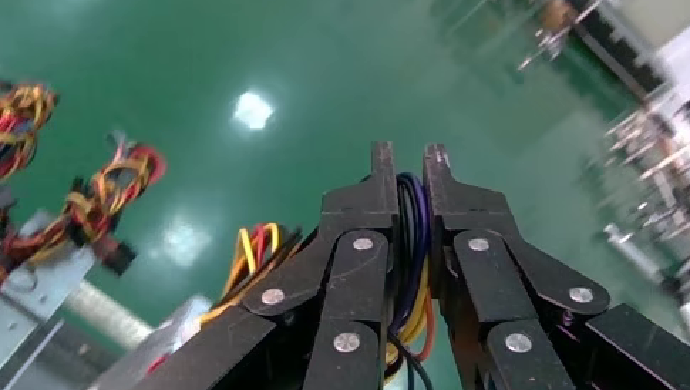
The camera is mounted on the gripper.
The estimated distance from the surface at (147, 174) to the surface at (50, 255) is 4.6 inches.
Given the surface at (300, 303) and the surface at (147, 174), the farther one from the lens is the surface at (147, 174).
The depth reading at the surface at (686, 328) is 154.6 inches.
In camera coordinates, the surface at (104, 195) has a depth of 20.9 inches.
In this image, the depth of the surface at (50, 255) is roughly 20.1 inches.
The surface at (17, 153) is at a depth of 20.2 inches.
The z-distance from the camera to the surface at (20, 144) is 20.4 inches.
